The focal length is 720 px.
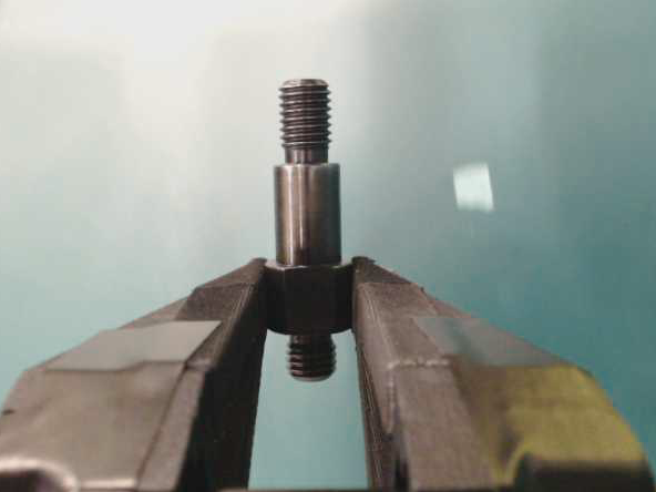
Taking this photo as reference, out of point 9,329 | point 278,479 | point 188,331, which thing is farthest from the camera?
point 9,329

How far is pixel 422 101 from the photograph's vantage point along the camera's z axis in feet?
0.83

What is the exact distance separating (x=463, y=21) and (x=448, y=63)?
1.9 centimetres

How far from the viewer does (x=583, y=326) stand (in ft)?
0.71

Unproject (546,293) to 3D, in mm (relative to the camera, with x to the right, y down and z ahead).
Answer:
(67, 14, 221)

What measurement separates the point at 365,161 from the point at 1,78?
0.487ft

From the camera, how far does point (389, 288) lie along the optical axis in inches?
4.94

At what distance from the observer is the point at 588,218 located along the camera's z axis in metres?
0.23

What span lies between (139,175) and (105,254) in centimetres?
3.1

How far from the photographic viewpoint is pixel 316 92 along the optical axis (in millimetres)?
152

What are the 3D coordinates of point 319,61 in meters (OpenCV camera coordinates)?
(-0.003, -0.068, 0.265)

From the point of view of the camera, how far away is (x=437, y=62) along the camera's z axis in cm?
25.8

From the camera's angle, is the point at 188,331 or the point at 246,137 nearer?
the point at 188,331

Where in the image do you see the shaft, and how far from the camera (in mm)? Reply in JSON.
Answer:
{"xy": [308, 224], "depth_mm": 152}

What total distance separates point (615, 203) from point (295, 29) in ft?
0.43

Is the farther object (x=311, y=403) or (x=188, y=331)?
(x=311, y=403)

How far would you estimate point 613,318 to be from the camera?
21.6cm

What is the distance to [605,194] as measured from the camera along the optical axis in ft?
0.76
